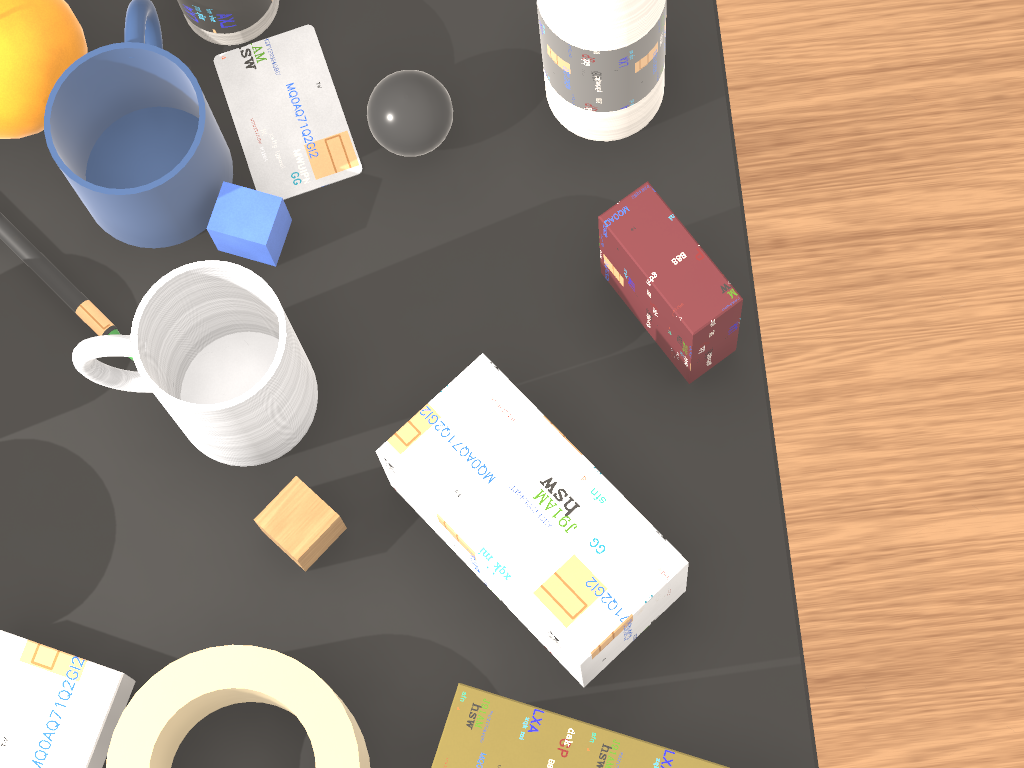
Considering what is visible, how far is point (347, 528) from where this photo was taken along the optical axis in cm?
115.6

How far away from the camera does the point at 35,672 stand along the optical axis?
3.666ft

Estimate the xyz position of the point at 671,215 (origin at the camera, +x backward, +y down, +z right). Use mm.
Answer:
(-1098, -77, 73)

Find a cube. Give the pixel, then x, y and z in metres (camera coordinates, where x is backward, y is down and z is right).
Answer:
(300, 523), at (-1.128, 0.066, -0.100)

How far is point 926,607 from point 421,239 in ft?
3.277

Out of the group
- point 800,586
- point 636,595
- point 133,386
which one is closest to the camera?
point 636,595

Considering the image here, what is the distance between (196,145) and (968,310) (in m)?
1.151

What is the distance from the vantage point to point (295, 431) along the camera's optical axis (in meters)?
1.151

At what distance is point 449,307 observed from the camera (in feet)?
3.879

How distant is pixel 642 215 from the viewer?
1099mm

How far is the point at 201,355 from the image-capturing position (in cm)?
117.8

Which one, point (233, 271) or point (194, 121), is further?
point (194, 121)

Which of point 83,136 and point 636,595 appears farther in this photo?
point 83,136

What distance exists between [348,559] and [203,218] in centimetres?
18.6

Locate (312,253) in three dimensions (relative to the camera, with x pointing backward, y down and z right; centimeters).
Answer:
(-119.3, -6.5, -9.9)

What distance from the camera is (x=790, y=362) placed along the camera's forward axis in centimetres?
213.0

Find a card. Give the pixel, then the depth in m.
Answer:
[288,114], 1.212 m

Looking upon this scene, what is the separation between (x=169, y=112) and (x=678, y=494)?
1.059ft

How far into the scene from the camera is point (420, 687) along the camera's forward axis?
113.4 centimetres
